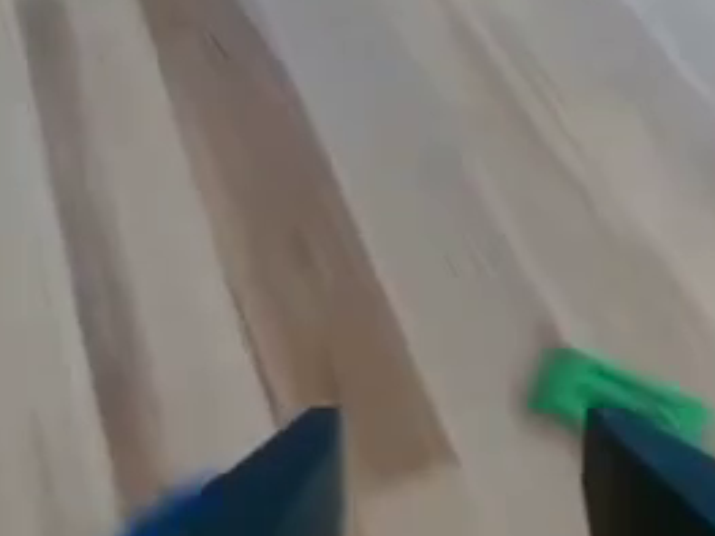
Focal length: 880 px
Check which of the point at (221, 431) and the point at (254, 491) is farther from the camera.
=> The point at (221, 431).
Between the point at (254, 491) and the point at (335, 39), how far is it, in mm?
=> Roughly 271 millimetres.
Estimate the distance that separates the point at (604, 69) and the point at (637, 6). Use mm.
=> Roughly 39 millimetres.
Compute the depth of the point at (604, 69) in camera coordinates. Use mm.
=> Roughly 322 millimetres.
